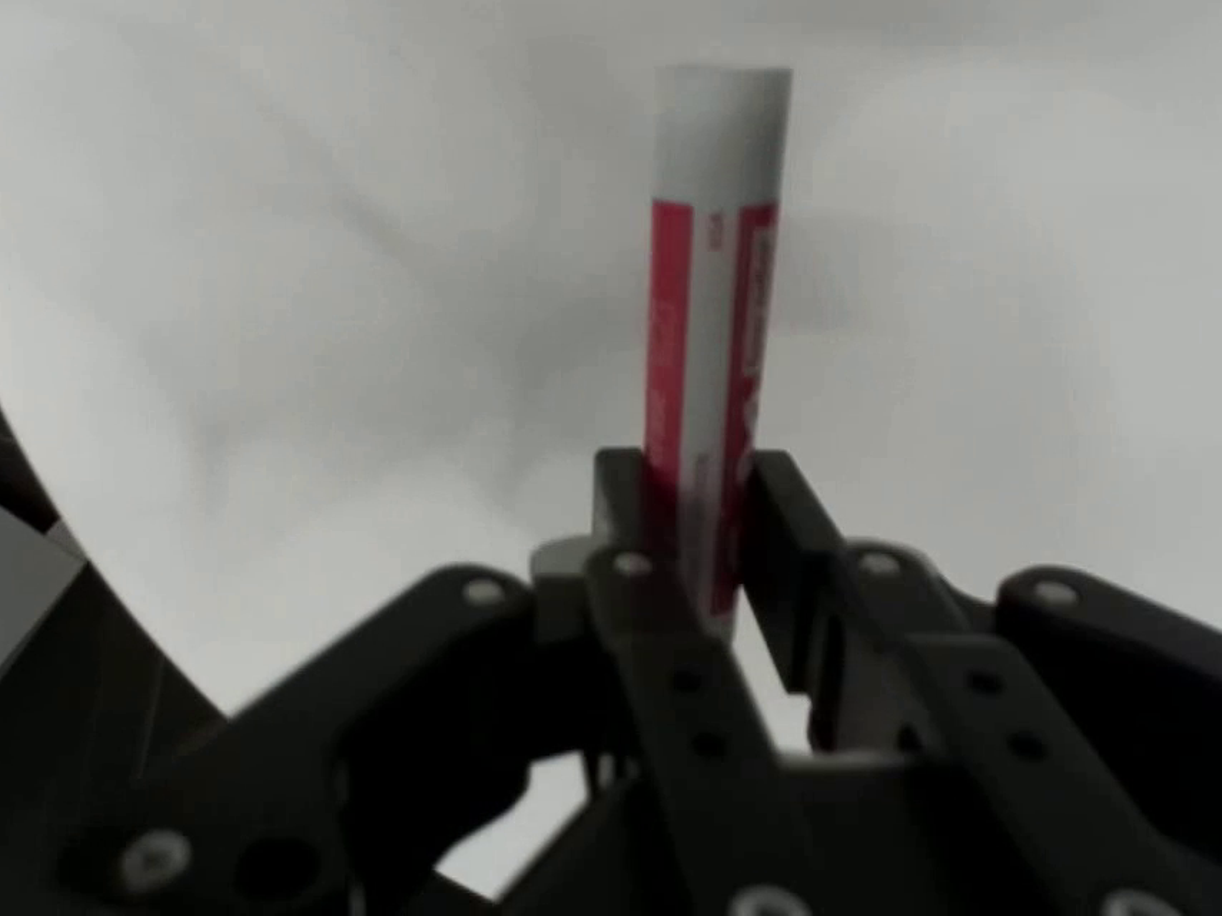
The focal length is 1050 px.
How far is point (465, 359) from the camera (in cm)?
30.9
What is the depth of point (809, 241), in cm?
27.9
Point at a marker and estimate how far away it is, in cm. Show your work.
Location: (709, 302)
Endpoints: (647, 345), (763, 352)
Apparent span = sqrt((763 - 647)^2 + (352 - 345)^2) = 116 px
Real span ≈ 1.7 cm
Depth = focal length * real span / apparent span = 1050 * 1.7 / 116 = 15.4 cm
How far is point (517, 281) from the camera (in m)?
0.295
